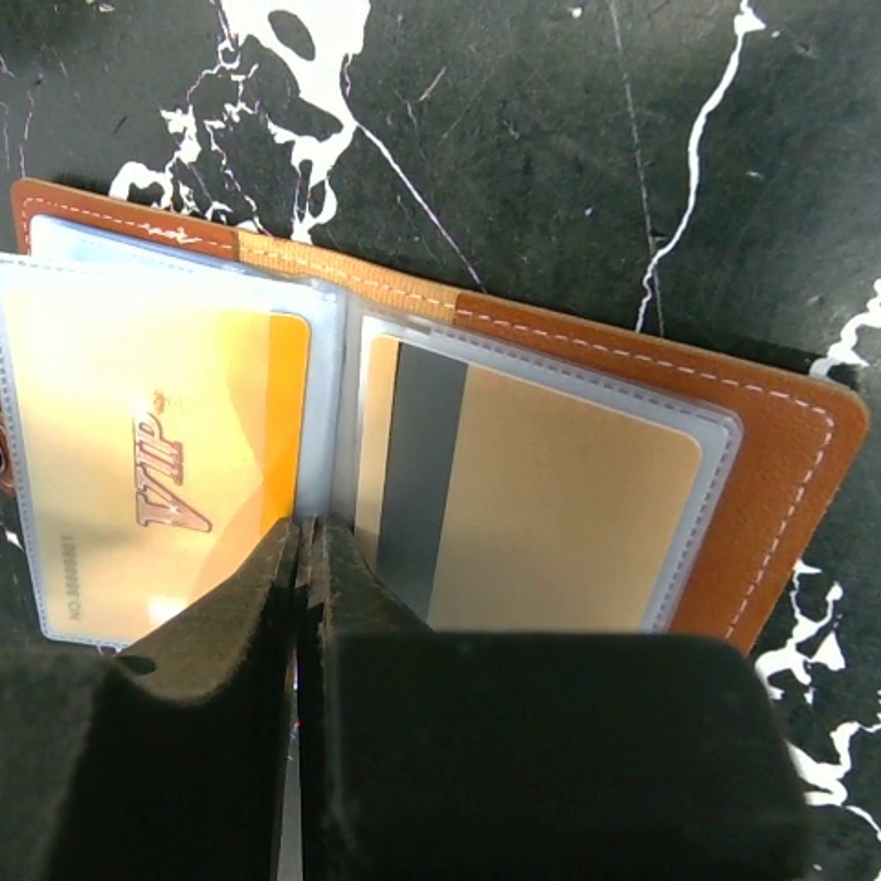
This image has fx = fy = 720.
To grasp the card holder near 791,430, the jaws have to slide right.
